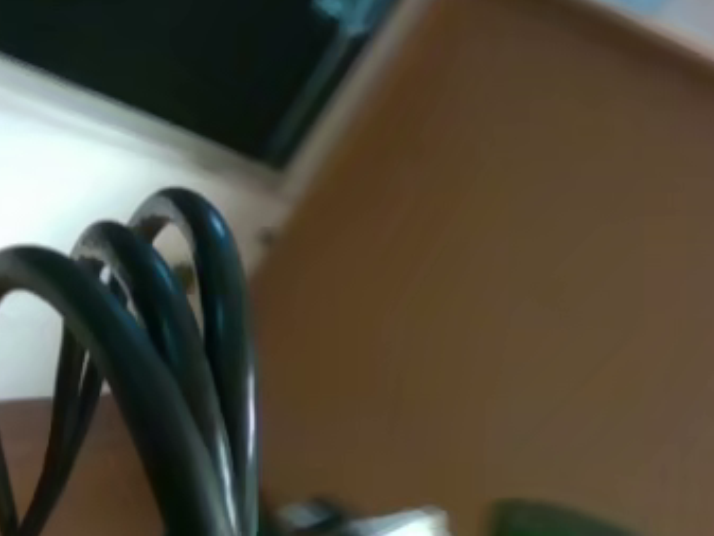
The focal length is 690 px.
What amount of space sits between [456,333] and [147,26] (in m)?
0.553

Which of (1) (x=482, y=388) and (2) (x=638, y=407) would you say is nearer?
(2) (x=638, y=407)

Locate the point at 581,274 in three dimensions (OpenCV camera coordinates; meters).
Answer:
(0.273, 0.009, 0.913)

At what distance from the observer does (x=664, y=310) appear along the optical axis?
874 millimetres

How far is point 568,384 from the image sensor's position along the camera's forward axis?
901 millimetres

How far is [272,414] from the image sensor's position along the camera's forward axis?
3.452 feet

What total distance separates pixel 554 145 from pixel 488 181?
0.091 meters

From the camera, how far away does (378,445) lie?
0.983 metres

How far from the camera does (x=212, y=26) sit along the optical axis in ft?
2.577

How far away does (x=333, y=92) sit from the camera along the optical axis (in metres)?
1.051

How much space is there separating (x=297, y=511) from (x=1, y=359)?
0.597m

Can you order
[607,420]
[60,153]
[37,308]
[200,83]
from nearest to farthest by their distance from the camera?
[60,153], [37,308], [200,83], [607,420]

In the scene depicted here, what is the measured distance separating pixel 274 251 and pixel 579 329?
1.489ft

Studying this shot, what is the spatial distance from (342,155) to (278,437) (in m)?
0.440

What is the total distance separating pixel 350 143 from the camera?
41.78 inches

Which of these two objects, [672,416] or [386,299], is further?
[386,299]

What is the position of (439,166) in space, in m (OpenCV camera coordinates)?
(0.110, -0.141, 1.002)

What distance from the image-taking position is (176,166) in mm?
800

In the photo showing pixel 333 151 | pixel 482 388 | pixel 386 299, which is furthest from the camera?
pixel 333 151

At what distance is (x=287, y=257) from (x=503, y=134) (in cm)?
35.7

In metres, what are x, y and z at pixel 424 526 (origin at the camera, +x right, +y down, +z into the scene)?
(0.029, 0.114, 0.306)

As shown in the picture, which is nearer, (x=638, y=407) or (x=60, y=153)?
(x=60, y=153)

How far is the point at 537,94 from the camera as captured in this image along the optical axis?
961 mm
